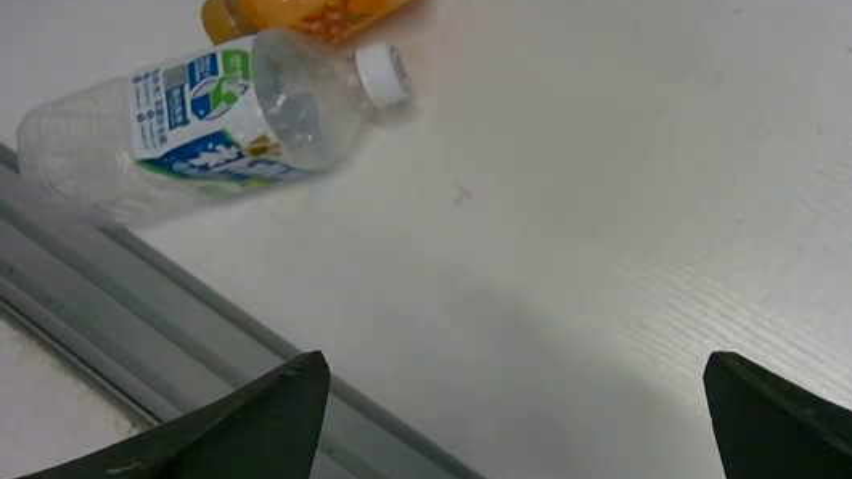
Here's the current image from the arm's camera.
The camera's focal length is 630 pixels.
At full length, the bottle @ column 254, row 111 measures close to 19.3 cm.
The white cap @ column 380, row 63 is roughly 2.1 cm across.
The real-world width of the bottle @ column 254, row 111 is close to 7.2 cm.
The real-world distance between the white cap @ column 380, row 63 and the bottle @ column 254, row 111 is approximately 6.1 cm.
